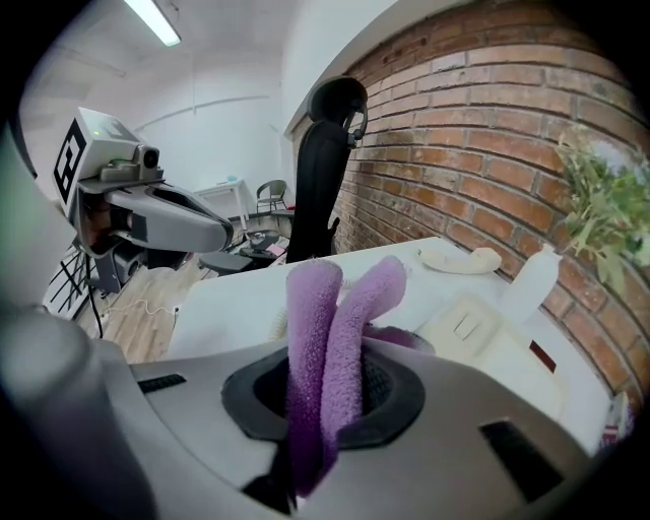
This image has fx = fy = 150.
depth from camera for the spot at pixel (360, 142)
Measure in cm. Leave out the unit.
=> 63.4
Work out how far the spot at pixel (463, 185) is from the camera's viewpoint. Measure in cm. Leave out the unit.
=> 28.4
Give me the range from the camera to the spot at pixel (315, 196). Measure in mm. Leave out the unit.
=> 374
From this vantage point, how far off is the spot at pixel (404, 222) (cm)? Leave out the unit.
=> 50.8
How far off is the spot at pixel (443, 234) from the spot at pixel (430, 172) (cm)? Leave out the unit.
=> 18.6
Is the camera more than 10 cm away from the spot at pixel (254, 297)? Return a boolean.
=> true
